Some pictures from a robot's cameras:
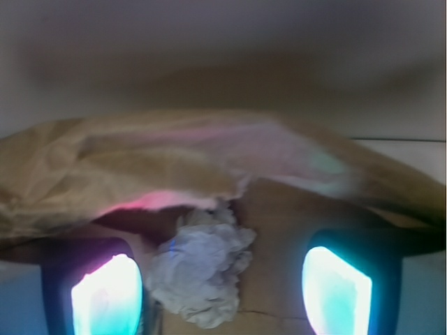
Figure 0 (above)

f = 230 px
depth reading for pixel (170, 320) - 14.2 centimetres.
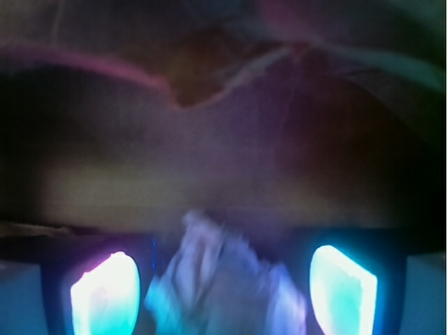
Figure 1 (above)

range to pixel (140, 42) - 9.3 centimetres.
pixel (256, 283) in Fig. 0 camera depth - 14.1 centimetres.
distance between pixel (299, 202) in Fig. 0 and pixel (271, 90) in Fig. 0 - 7.2 centimetres.
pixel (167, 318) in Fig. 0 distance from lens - 14.2 centimetres.
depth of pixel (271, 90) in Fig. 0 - 14.3 centimetres.
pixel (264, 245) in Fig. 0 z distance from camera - 14.2 centimetres.
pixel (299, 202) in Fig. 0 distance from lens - 14.1 centimetres.
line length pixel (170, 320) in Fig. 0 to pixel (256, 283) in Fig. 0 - 6.0 centimetres.
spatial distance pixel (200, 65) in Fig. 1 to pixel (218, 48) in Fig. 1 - 1.1 centimetres.
